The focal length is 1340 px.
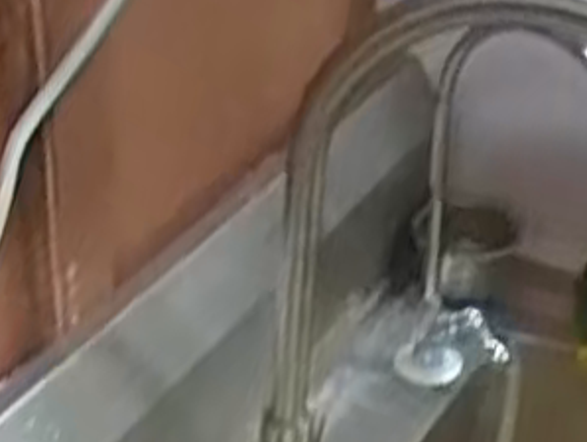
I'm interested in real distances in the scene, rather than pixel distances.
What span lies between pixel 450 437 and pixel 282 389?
0.790 feet

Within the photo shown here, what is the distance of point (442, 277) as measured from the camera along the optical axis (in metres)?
0.874

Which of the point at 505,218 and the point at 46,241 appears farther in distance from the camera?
the point at 505,218

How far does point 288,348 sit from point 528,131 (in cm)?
23.7

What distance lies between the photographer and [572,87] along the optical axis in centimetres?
73.1

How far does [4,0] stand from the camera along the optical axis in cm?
56.7

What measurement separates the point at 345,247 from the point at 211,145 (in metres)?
0.227

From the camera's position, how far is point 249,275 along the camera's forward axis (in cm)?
71.9

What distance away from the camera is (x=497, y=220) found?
36.53 inches

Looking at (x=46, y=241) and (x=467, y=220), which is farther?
(x=467, y=220)

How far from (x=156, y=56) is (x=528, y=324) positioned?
339 millimetres

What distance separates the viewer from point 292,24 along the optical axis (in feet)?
3.097

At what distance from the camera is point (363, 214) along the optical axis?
2.698 ft

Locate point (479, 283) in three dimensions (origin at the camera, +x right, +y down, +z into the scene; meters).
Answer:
(0.122, 0.041, 0.873)

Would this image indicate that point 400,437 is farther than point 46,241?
Yes

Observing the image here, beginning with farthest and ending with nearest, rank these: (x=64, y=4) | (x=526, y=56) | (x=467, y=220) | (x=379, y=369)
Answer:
(x=467, y=220) > (x=379, y=369) > (x=526, y=56) > (x=64, y=4)

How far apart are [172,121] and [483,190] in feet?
0.862

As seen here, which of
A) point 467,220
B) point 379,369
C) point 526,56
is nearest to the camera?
point 526,56

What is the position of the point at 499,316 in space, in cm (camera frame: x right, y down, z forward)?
(13.4, 6.2, 87.0)

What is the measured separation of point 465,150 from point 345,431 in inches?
8.10

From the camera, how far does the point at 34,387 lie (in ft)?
1.956

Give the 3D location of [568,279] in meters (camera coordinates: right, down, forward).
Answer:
(0.188, 0.040, 0.910)

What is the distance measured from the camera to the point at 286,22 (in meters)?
0.942
